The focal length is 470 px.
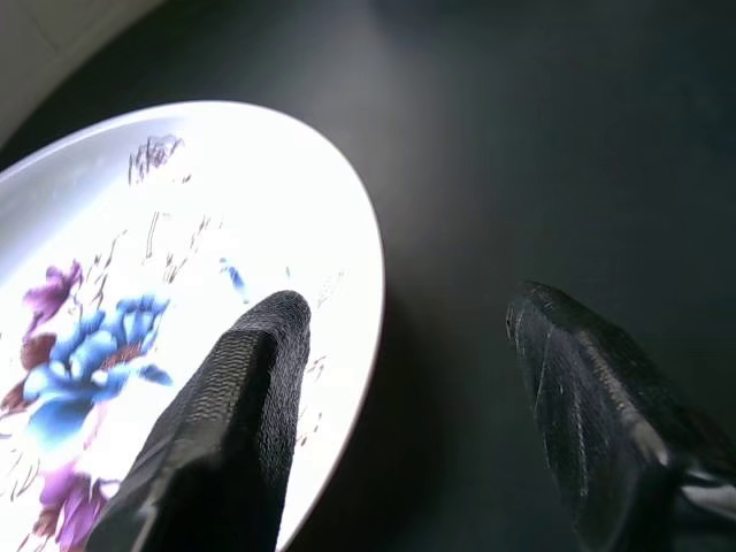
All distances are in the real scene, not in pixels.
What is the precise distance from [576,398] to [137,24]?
40.5 cm

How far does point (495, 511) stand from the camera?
0.412 ft

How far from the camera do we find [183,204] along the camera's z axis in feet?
0.64

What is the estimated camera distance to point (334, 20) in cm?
28.9

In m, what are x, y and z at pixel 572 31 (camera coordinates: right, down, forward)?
(0.101, -0.119, 0.230)

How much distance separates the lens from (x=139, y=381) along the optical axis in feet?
0.54

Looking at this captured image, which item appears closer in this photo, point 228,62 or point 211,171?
point 211,171

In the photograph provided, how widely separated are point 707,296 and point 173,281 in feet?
0.61

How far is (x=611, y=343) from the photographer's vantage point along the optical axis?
0.235ft

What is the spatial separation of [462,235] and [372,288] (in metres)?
0.08

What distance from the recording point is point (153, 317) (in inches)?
7.06

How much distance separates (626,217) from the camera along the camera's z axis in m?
0.16

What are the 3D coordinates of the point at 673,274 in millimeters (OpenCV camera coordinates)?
(98, 1, 149)

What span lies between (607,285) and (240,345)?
0.13 m

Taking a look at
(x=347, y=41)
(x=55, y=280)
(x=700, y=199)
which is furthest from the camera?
(x=347, y=41)

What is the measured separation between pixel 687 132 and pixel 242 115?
0.17 m

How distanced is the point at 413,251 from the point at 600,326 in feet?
0.35

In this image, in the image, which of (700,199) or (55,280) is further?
(55,280)

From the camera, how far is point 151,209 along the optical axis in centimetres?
19.9

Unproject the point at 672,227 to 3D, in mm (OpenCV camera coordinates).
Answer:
(104, -15, 158)

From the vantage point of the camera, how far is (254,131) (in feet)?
0.55

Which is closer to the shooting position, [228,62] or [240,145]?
[240,145]

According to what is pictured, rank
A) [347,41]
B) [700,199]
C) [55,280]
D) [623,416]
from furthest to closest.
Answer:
[347,41] → [55,280] → [700,199] → [623,416]
